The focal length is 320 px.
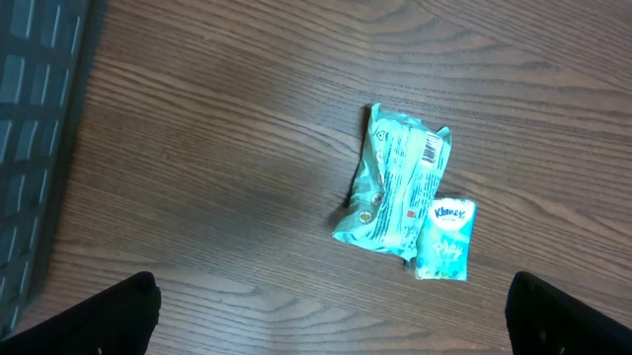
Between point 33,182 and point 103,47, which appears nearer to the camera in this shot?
point 33,182

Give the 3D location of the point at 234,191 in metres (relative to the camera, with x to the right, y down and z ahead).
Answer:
(-0.075, 0.012, 0.289)

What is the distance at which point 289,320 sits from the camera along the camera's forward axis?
311mm

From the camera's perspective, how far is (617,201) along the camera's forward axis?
0.321 meters

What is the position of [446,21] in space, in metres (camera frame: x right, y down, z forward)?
(0.114, -0.140, 0.281)

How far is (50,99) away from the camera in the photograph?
21.0cm

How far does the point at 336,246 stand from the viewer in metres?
0.303

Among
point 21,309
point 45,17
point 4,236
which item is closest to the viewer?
point 45,17

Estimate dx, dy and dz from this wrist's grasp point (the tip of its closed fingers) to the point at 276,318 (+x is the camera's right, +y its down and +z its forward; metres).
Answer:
(-0.039, 0.101, 0.215)

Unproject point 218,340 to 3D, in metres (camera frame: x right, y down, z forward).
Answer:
(-0.096, 0.157, 0.309)

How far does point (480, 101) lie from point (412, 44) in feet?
0.270

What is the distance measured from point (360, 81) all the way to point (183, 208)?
0.195 metres

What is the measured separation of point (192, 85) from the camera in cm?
27.2

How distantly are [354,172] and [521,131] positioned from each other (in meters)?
0.165

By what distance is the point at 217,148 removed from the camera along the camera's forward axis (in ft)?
0.924

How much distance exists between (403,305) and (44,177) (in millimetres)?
323

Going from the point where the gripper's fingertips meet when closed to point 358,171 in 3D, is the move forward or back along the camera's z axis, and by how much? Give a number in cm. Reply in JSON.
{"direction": "forward", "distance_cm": 19.2}

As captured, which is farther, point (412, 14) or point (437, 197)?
point (437, 197)

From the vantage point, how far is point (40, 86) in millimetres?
197

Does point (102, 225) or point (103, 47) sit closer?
point (103, 47)

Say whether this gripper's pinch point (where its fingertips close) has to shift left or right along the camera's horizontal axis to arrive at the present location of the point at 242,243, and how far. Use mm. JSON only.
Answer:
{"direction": "left", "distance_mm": 69}

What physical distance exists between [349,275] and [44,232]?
0.262 metres

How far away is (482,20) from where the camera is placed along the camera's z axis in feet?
0.931

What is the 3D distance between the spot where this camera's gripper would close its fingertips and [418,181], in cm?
19.8

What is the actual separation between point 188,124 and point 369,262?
0.686 ft

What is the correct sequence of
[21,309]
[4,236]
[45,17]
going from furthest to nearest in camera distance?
[21,309], [4,236], [45,17]

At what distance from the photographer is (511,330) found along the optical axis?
85 mm
